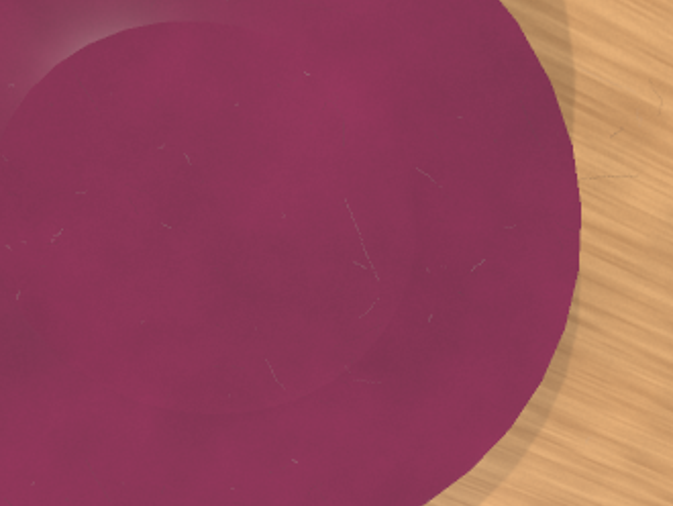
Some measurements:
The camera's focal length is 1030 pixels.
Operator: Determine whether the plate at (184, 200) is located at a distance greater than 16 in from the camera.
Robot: no
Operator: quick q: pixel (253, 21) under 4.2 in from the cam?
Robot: no
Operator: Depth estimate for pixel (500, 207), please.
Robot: 10.4 in
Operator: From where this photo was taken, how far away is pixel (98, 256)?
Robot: 11.1 in
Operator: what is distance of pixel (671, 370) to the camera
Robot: 11.6 in
